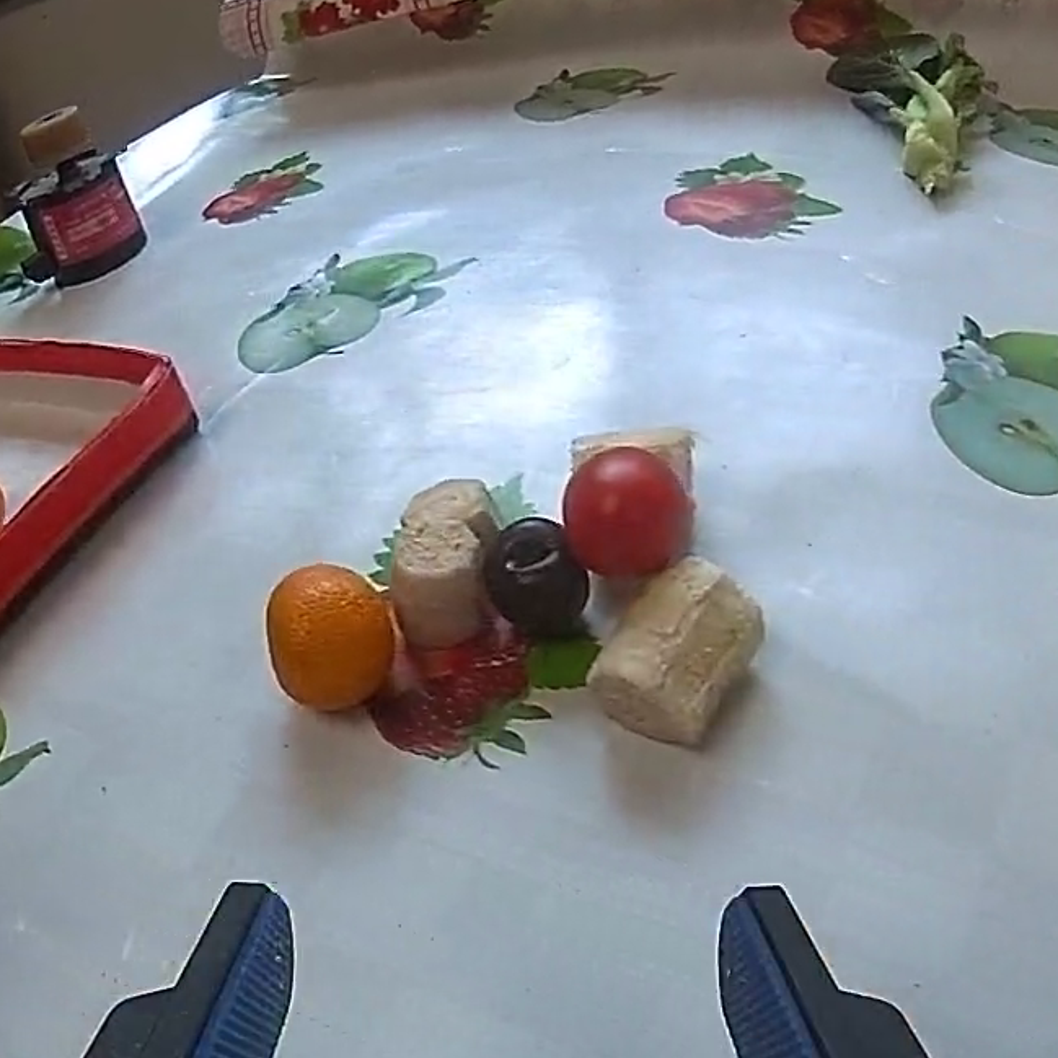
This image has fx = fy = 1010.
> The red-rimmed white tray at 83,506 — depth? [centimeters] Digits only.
30.4
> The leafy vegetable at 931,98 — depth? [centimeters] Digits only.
38.3
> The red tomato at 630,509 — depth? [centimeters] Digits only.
22.0
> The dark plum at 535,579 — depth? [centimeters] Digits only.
23.5
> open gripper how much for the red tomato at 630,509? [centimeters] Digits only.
2.9
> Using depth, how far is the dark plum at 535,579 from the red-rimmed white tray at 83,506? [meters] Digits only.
0.161
